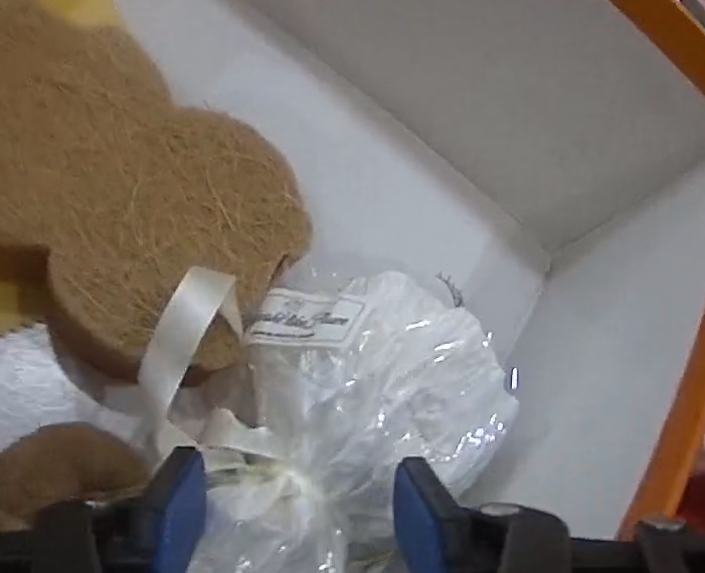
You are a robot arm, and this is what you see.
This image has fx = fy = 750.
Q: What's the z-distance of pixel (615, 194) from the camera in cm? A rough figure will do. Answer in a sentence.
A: The scene depth at pixel (615, 194) is 24 cm.
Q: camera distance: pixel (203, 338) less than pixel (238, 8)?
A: Yes
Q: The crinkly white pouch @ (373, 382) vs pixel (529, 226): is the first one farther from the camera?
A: No
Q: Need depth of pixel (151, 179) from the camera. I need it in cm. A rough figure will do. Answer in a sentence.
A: The scene depth at pixel (151, 179) is 19 cm.
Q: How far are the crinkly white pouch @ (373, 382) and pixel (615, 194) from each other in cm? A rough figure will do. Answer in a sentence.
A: In the real scene, the crinkly white pouch @ (373, 382) and pixel (615, 194) are separated by 11 cm, point to point.
